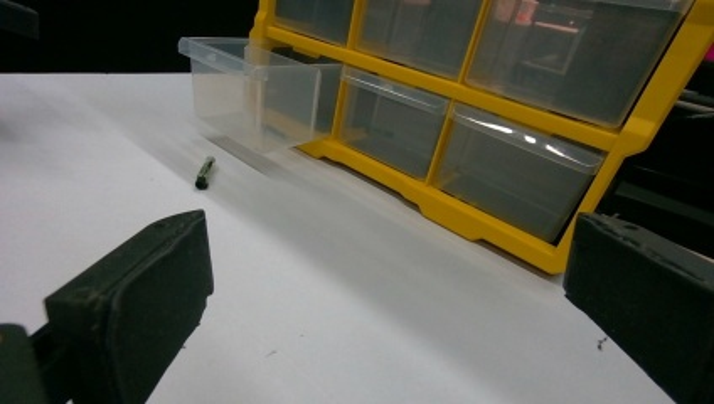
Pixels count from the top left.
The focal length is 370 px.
far object pixel (618, 241) vs pixel (66, 379) - pixel (618, 241)
pixel (667, 93) z distance from camera - 224 mm
pixel (199, 96) z distance from camera - 372 mm
sensor-to-pixel (61, 347) distance - 54 mm
spatial distance pixel (618, 241) to pixel (295, 288) - 186 mm
est. distance pixel (337, 266) to pixel (667, 93) - 236 mm
camera depth of pixel (295, 288) - 230 mm
pixel (61, 347) to pixel (199, 96) straight line - 362 mm
